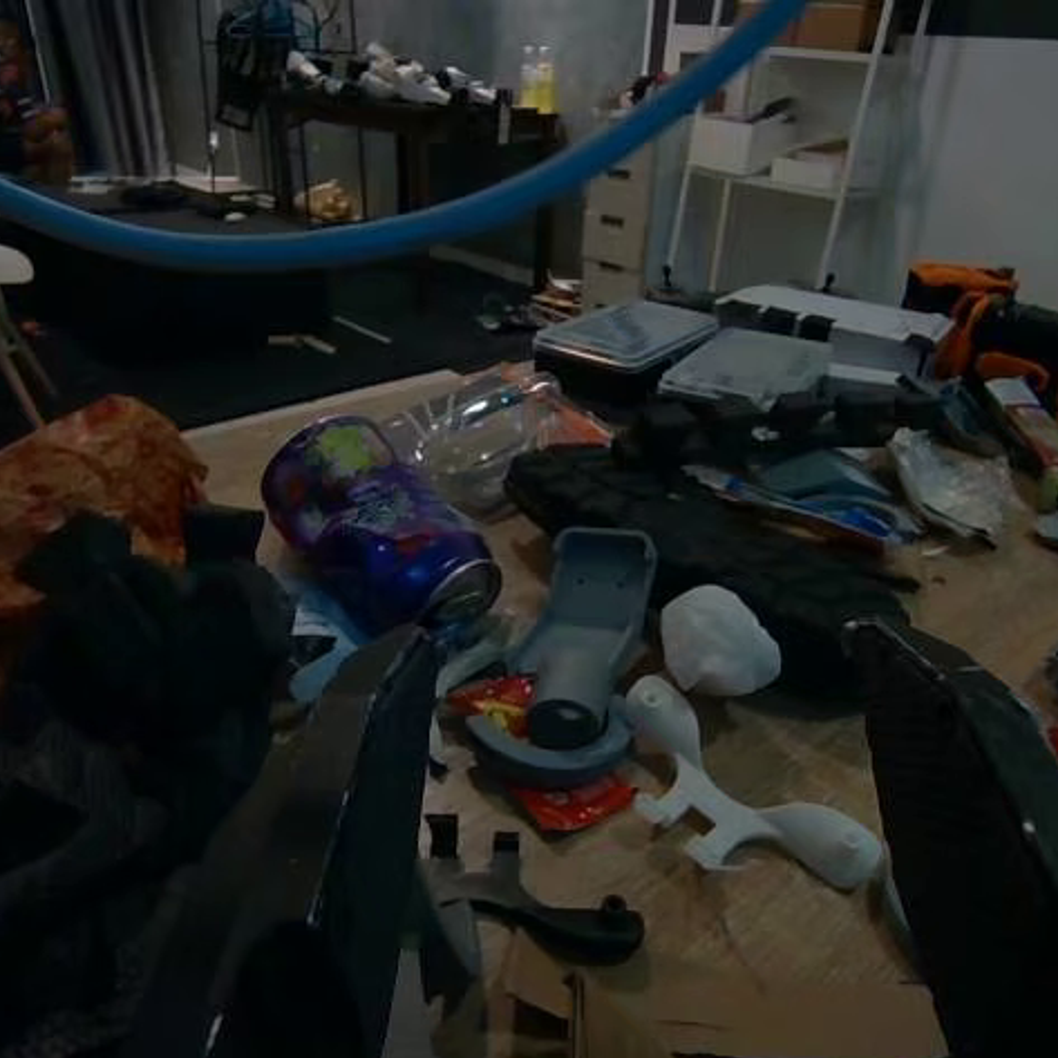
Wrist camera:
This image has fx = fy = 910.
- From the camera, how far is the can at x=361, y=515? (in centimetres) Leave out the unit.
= 39.8
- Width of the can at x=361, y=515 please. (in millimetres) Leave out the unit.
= 67
